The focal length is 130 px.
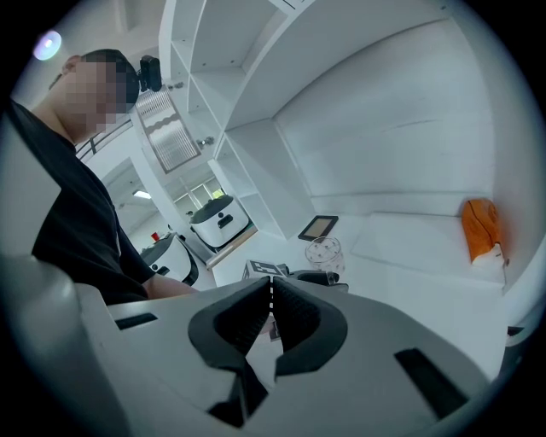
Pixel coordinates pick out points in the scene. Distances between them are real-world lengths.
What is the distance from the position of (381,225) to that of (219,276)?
70.5cm

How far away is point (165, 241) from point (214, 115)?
1.162m

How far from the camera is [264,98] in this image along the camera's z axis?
30.4 cm

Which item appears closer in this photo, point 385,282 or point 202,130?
point 385,282

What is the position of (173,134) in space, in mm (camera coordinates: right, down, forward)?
(-526, -430, 509)

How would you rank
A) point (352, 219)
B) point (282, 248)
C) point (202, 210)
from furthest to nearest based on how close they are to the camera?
point (202, 210)
point (282, 248)
point (352, 219)

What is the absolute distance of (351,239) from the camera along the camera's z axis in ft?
1.244

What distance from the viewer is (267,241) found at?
647 millimetres

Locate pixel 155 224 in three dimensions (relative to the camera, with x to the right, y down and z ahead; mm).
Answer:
(-4063, 275, 3526)

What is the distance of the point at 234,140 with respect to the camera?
0.419 meters

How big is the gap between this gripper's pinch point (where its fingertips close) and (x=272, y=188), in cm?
44.0

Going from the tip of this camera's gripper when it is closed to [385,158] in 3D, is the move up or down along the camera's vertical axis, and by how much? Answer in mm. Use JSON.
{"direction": "up", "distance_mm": 226}

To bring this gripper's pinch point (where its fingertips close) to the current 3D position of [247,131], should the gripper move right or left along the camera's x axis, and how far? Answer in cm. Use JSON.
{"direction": "left", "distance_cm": 9.2}

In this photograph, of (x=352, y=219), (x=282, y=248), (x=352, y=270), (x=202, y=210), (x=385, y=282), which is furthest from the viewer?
(x=202, y=210)

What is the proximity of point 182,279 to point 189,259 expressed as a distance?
21.7cm

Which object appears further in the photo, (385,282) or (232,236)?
(232,236)

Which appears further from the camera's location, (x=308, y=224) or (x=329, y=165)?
(x=308, y=224)

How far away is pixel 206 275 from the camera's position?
4.056ft

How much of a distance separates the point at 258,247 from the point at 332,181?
46.0 cm

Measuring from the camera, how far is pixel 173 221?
4.978 feet

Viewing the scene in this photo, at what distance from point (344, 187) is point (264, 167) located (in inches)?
12.71

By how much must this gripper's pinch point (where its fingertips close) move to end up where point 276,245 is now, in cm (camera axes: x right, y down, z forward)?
(2.2, 8.0, 46.6)

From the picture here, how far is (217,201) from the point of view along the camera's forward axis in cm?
125.8

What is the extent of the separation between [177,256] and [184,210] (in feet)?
16.391

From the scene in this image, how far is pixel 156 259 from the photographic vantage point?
84.7 centimetres

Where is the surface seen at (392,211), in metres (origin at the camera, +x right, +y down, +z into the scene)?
(0.399, -0.016, 0.345)

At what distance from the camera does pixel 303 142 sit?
486 mm
